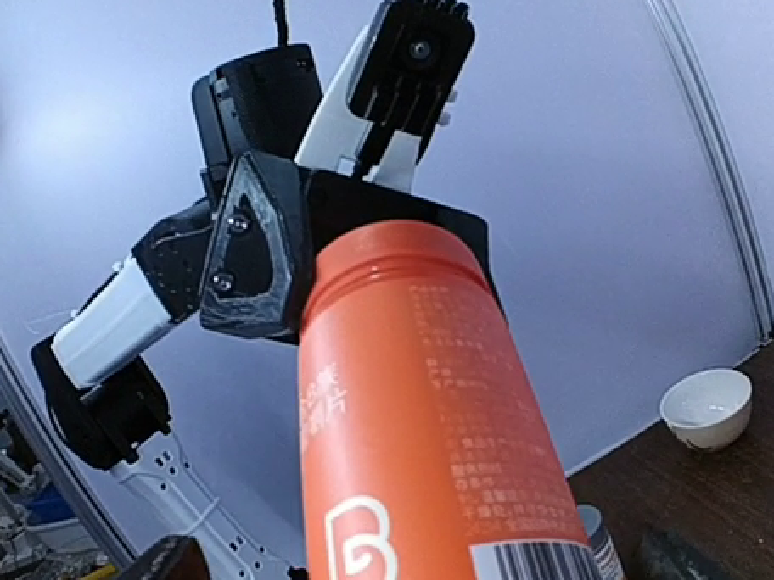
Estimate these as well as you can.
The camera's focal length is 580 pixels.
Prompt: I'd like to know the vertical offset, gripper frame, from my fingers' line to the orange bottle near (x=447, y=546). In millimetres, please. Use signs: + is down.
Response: -18

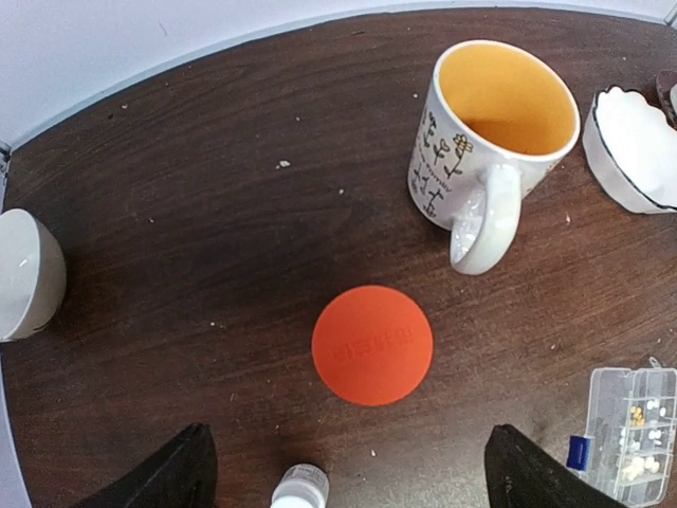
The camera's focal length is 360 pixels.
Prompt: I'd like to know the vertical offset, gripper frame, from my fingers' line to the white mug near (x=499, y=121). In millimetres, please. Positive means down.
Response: -87

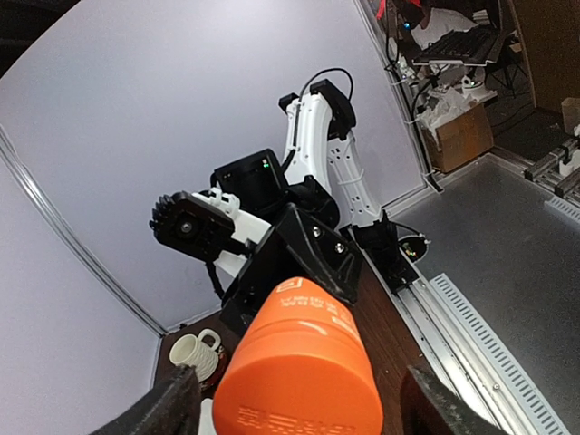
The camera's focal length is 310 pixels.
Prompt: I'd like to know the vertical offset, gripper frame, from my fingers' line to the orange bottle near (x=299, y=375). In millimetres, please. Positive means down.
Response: -19

